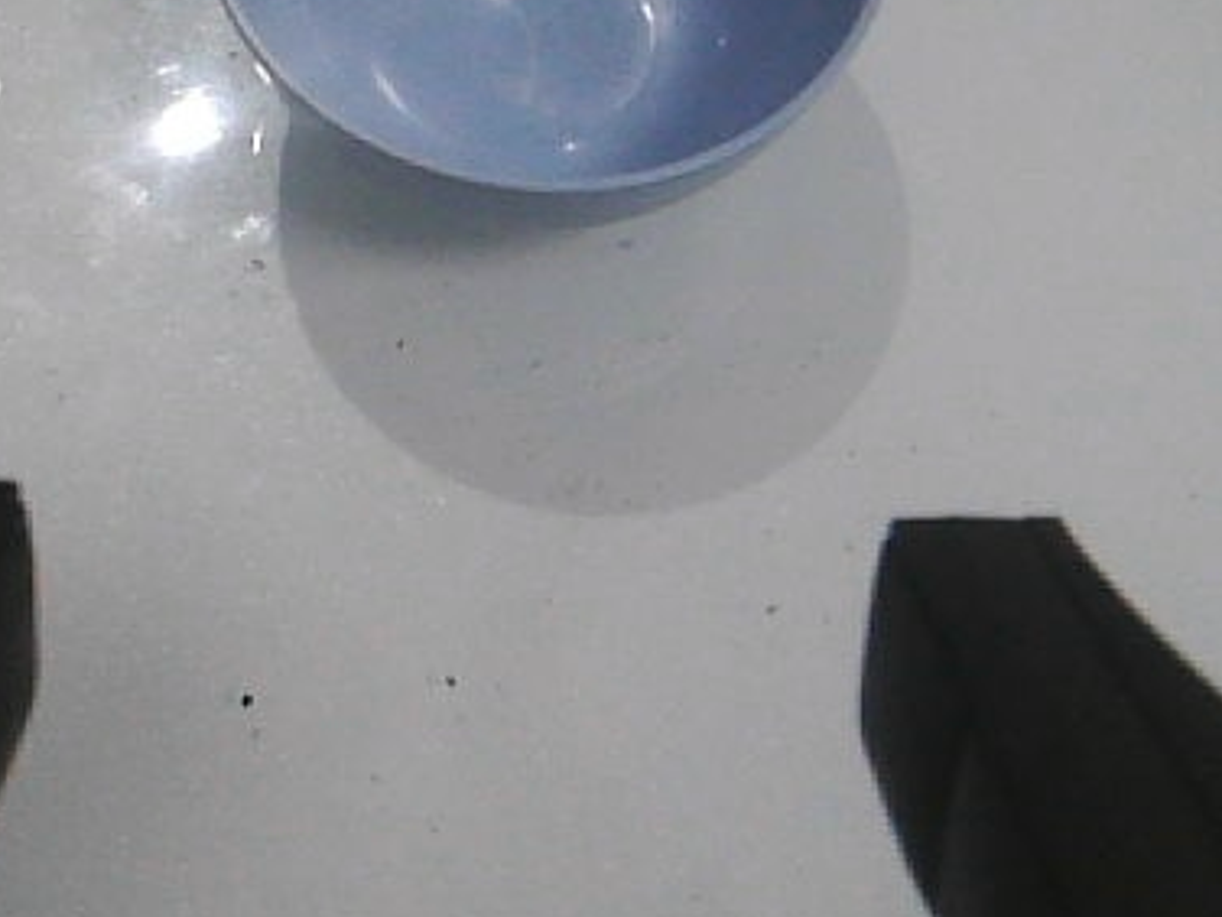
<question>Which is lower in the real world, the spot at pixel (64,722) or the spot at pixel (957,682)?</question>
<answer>The spot at pixel (64,722)</answer>
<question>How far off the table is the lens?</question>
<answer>Approx. 30.3 centimetres</answer>
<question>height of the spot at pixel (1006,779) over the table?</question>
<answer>Approx. 21.8 centimetres</answer>
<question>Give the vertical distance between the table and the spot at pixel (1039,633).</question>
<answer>Approx. 21.0 centimetres</answer>
